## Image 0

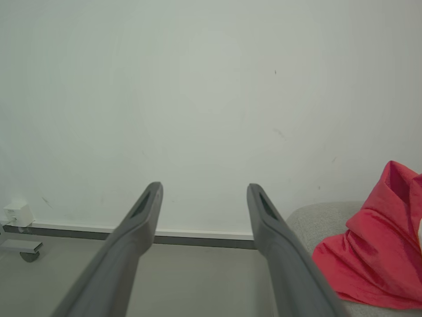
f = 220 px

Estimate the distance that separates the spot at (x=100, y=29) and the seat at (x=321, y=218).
0.731 meters

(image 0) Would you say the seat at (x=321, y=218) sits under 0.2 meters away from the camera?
No

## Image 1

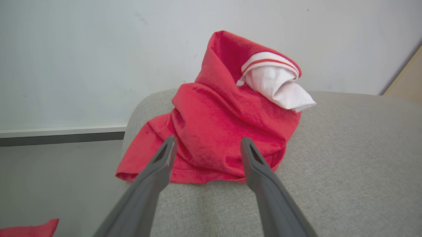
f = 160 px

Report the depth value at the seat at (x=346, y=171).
0.182 meters

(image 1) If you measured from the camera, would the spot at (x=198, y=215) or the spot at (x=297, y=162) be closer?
The spot at (x=198, y=215)

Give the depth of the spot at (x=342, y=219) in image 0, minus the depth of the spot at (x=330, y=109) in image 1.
0.061 meters

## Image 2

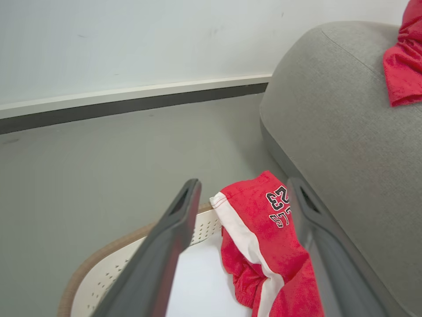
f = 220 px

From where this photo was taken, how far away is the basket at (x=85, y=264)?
0.247 meters

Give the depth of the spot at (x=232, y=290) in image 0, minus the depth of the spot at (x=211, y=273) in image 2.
0.276 meters

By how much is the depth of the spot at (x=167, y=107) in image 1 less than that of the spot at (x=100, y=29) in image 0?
0.336 meters

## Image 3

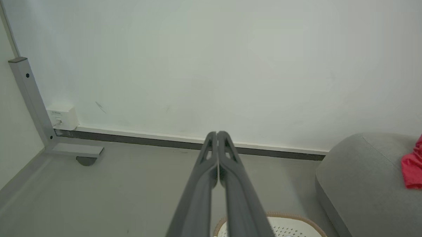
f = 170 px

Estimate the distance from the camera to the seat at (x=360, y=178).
0.461 meters

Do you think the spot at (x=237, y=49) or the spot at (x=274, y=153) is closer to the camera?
The spot at (x=237, y=49)

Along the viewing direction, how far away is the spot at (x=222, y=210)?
0.577 meters

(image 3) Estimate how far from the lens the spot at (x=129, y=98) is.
0.668 meters

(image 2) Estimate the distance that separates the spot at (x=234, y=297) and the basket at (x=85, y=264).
0.219 meters

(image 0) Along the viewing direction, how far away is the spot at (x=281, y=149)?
0.642 meters

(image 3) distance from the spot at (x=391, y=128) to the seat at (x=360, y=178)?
0.601 meters

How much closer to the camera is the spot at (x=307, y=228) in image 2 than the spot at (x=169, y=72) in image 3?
0.546 meters

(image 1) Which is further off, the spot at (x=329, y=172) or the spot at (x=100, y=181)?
The spot at (x=100, y=181)

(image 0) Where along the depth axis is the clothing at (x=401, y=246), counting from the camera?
0.248 meters

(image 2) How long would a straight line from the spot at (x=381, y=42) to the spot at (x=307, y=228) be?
0.410 meters

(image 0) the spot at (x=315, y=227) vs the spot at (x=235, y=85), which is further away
The spot at (x=235, y=85)

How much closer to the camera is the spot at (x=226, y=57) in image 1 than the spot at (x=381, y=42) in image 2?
0.088 meters

